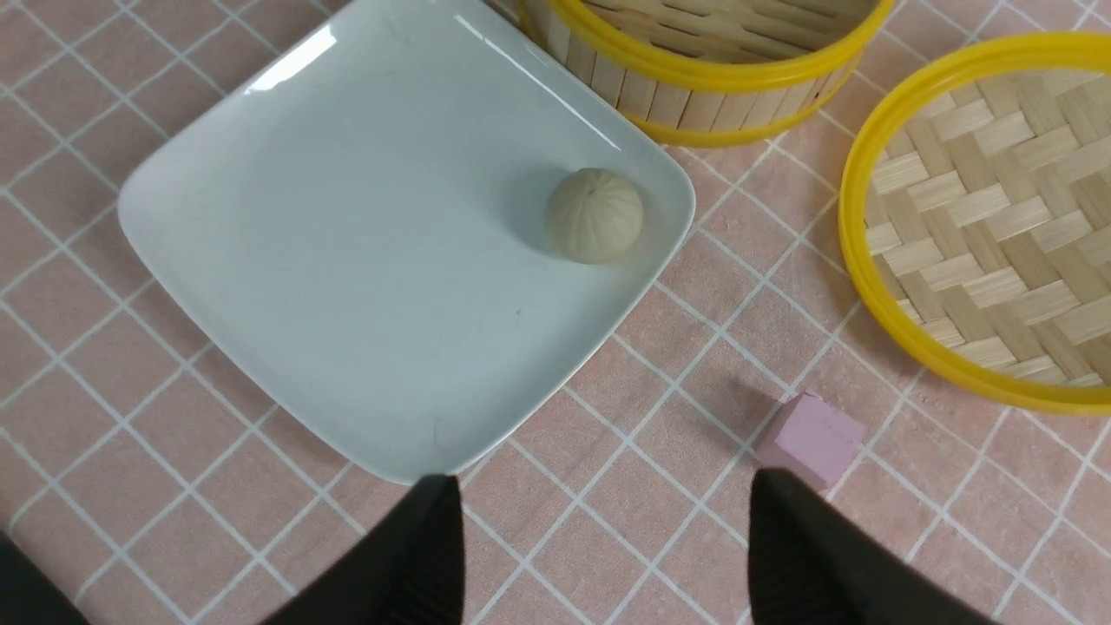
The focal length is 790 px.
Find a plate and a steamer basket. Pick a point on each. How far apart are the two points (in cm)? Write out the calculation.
Plate: at (333, 211), depth ~ 43.3 cm
Steamer basket: at (977, 183), depth ~ 45.7 cm
Gap across the image ~ 36.5 cm
Depth gap = 45.7 - 43.3 = 2.4 cm
Total distance = sqrt(gap across the image**2 + depth gap**2) = sqrt(36.5**2 + 2.4**2) = 36.6 cm
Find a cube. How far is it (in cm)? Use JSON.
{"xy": [811, 441], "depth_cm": 37.8}
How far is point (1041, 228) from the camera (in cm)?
44.5
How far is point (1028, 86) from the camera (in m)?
0.455
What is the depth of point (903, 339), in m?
0.422
